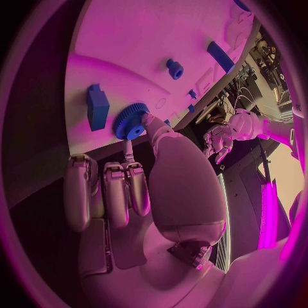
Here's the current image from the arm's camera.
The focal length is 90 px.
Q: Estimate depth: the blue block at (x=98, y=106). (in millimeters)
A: 49 mm.
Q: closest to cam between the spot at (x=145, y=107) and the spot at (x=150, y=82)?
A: The spot at (x=150, y=82).
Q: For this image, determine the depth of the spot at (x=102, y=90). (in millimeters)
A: 63 mm.
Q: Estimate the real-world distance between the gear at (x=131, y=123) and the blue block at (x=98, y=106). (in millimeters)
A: 64 mm.
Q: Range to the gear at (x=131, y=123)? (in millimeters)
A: 112 mm.
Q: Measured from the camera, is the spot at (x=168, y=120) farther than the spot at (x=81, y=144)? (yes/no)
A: Yes.
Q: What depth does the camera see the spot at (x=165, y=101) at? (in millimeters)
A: 157 mm.
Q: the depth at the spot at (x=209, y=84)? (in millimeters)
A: 190 mm.
